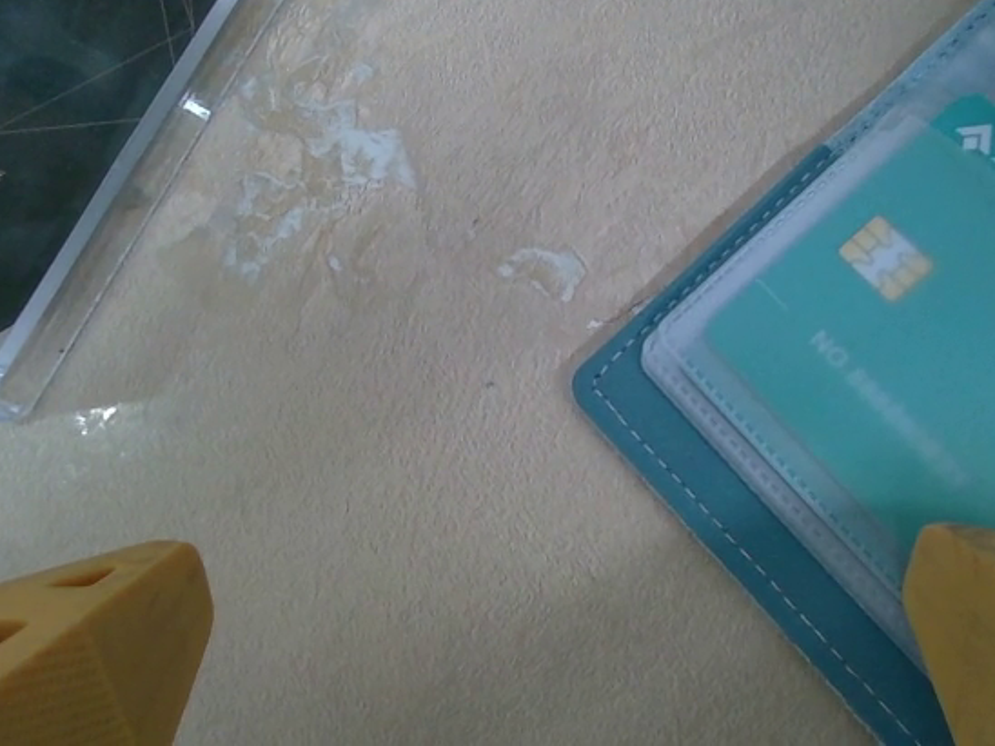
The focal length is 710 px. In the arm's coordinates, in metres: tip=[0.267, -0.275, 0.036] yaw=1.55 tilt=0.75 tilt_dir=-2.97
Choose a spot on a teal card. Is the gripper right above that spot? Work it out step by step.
Teal card: pixel (937, 338)
Spot straight below the gripper: (572, 554)
Error right in the image ~ 0.054 m
Error up in the image ~ 0.030 m
Image right, in the arm's axes = (cos(yaw), sin(yaw)) = (cos(1.55), sin(1.55)) = (0.021, 1.000)
Image up, in the arm's axes = (-sin(yaw), cos(yaw)) = (-1.000, 0.021)
Move = error right * image right + error up * image up = 0.054 * (0.021, 1.000) + 0.030 * (-1.000, 0.021) = (-0.029, 0.055) m
Target = tip + move = (0.267, -0.275) + (-0.029, 0.055) = (0.238, -0.220) m
Length of the move = sqrt((-0.029)**2 + 0.055**2) = 0.062 m
Lined up (within 0.02 m)? 0.062 >= 0.02, so no
